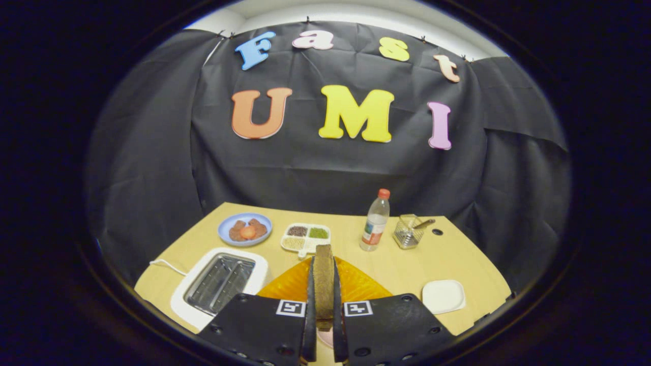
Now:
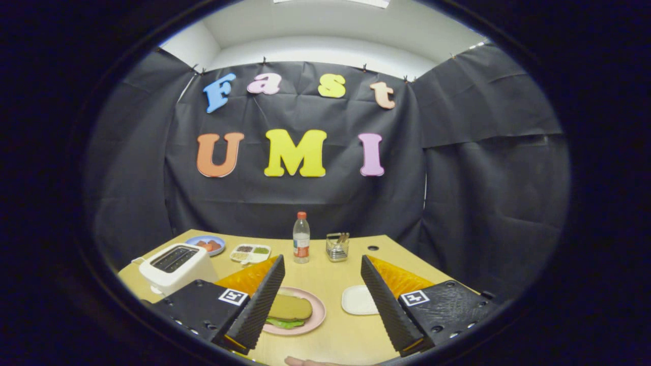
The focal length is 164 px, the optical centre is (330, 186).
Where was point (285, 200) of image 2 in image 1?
[342, 167]
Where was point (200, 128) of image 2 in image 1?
[234, 87]
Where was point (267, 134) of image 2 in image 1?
[323, 90]
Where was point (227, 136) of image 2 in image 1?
[270, 92]
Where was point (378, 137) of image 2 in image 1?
[447, 108]
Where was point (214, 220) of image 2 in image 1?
[254, 190]
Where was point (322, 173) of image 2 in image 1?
[388, 138]
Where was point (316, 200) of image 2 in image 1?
[378, 168]
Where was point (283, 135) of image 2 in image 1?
[343, 92]
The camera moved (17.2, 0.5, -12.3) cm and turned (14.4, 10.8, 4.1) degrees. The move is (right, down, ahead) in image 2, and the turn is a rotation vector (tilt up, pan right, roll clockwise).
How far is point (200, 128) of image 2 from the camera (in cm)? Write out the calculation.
In image 1: (234, 87)
Lens distortion: too large to triangulate
Depth ≈ 74.0 cm
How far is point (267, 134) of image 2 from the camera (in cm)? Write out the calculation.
In image 1: (323, 90)
Lens distortion: too large to triangulate
Depth ≈ 86.4 cm
